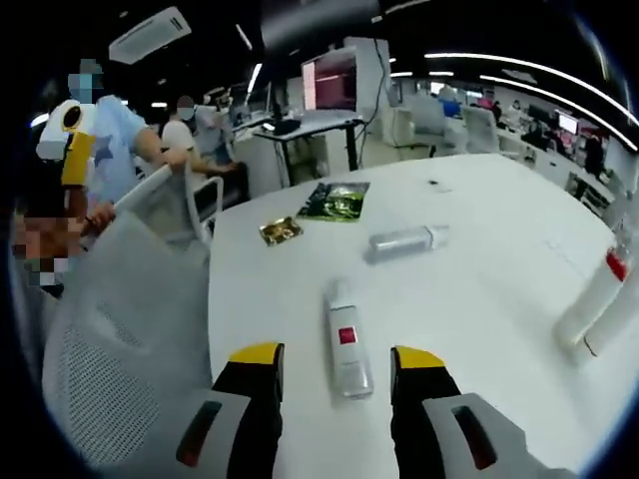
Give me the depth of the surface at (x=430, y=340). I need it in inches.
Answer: About 7.0 in
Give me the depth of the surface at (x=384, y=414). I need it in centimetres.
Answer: About 13.1 cm
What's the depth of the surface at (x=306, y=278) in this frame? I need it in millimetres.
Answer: About 258 mm
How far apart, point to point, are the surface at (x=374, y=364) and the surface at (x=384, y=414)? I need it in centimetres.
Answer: About 4.9 cm
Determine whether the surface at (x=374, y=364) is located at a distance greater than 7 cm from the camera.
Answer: Yes
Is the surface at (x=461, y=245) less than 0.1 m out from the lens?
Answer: No
